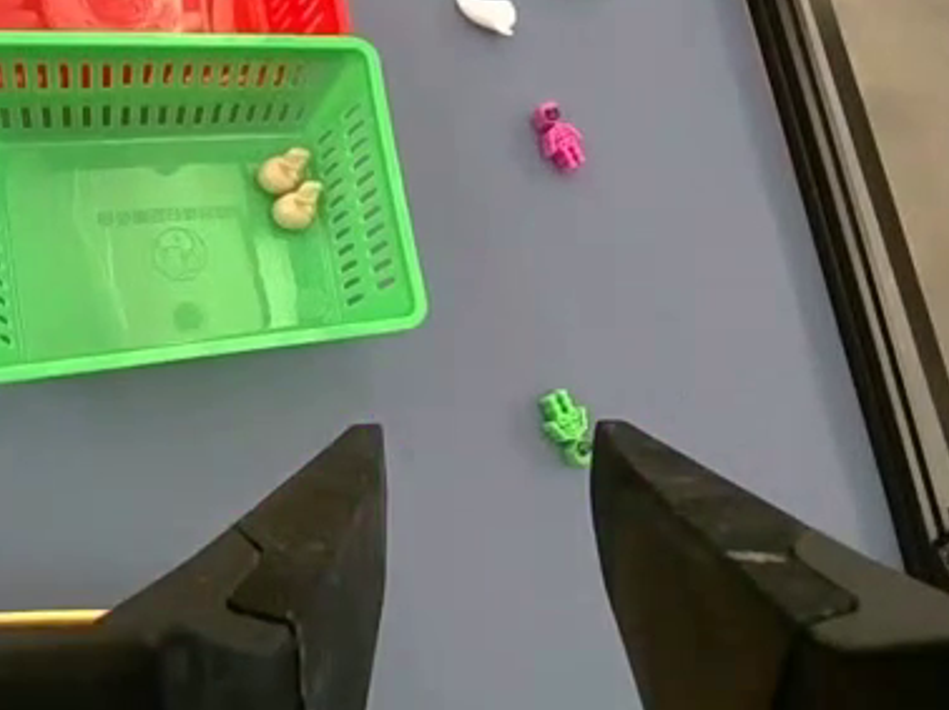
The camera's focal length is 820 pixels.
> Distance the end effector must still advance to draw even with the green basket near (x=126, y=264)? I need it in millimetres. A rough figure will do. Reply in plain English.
The forward offset of the green basket near (x=126, y=264) from the gripper's fingertips along the gripper's pointing direction is 208 mm.
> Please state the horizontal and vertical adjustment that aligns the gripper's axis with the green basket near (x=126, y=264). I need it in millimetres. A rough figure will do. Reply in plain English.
Aligning the claw with the green basket near (x=126, y=264) in the gripper frame takes 120 mm to the left and 28 mm down.
